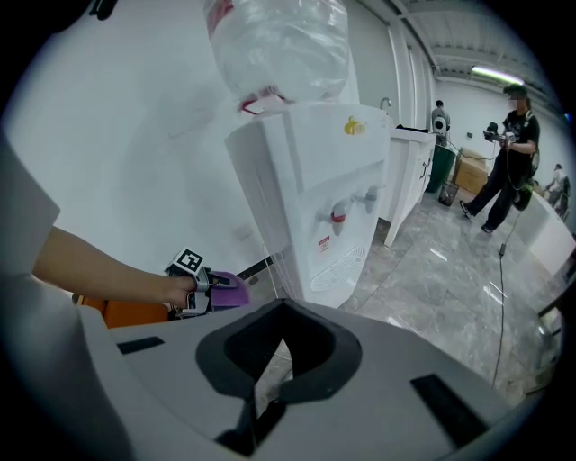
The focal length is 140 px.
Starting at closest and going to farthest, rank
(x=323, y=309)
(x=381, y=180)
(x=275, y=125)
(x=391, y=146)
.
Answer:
(x=323, y=309)
(x=275, y=125)
(x=381, y=180)
(x=391, y=146)

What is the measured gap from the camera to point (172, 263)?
25.1 centimetres

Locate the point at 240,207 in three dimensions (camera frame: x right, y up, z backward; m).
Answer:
(-0.237, 0.121, -0.674)

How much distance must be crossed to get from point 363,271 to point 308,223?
0.764m

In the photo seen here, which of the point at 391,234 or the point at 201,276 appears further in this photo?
the point at 391,234

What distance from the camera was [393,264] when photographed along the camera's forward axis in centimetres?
77.8

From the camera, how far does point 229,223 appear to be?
0.683m

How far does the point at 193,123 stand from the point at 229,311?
25.65 inches

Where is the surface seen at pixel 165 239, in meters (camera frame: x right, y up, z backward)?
(-0.594, -0.044, -0.533)

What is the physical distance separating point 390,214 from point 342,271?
715mm

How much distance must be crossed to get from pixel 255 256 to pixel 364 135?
85.5 cm

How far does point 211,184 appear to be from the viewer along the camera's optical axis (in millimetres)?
545

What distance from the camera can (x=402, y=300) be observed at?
59.4 centimetres

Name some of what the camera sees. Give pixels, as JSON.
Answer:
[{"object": "dispenser", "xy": [314, 190]}]

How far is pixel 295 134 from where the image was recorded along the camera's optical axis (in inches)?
5.12

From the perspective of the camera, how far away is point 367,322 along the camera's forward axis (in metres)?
0.064

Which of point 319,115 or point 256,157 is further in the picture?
point 256,157

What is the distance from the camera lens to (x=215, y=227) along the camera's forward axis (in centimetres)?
65.3
